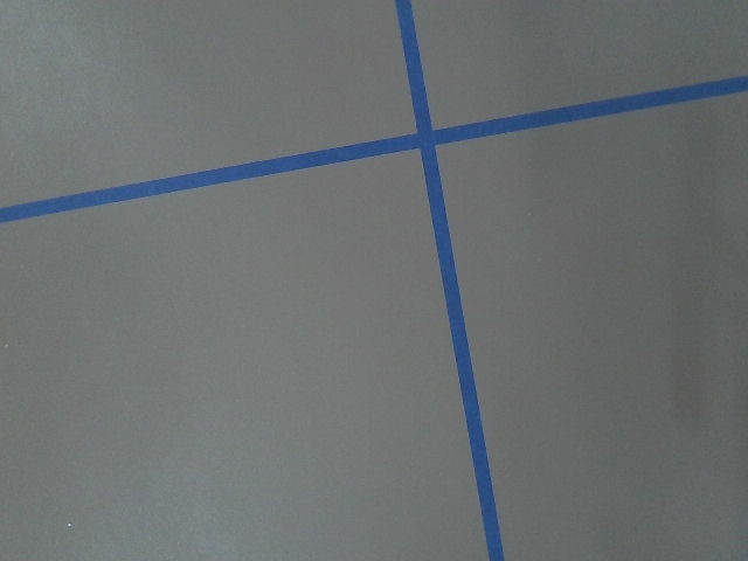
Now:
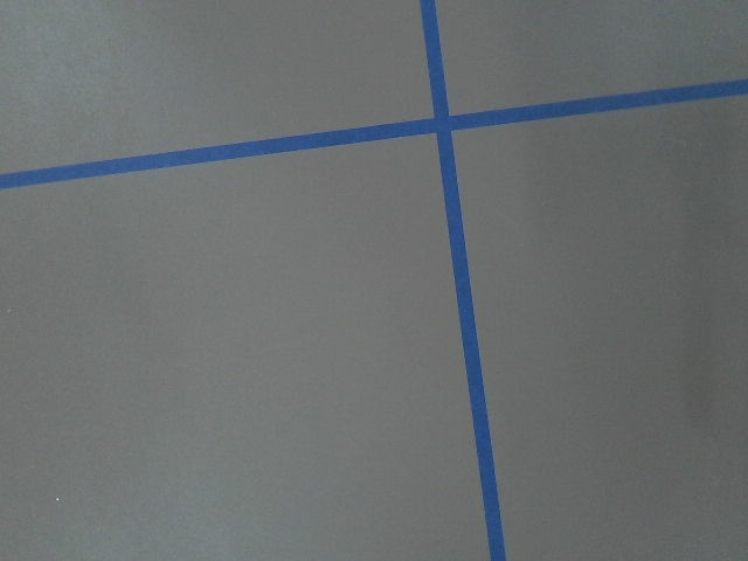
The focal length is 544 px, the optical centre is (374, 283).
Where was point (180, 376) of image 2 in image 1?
[180, 401]
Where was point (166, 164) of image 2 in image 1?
[150, 192]
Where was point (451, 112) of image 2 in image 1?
[434, 127]
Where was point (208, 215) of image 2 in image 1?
[196, 242]
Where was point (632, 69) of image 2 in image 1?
[618, 72]
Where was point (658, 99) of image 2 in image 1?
[645, 102]
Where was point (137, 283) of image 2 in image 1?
[131, 312]
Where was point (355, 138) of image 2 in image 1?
[339, 157]
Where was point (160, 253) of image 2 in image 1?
[151, 281]
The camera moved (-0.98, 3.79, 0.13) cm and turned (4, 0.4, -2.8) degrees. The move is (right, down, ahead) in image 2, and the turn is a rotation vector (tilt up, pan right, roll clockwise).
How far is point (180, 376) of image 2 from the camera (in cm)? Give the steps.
Match in image 1: (180, 401)
Lens distortion: small
Without the rotation = (180, 401) rotated by (-4, -0.4, 2.8) degrees = (166, 432)
Disparity in y = 432 − 376 = 56 px
Pixels from centre = 432 − 283 = 149 px
Depth = (focal length × move down − pixels from centre × move ahead) / disparity = (544 × 3.79 − 149 × 0.13) / 56 = (2061.76 − 19.37) / 56 = 2042.39 / 56 = 36.5 cm
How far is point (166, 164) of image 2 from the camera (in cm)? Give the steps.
Match in image 1: (150, 192)
Lens distortion: small
Without the rotation = (150, 192) rotated by (-4, -0.4, 2.8) degrees = (152, 220)
Disparity in y = 220 − 164 = 56 px
Pixels from centre = 220 − 283 = -63 px
Depth = (focal length × move down − pixels from centre × move ahead) / disparity = (544 × 3.79 − (-63) × 0.13) / 56 = (2061.76 − (-8.19)) / 56 = 2069.95 / 56 = 37.0 cm
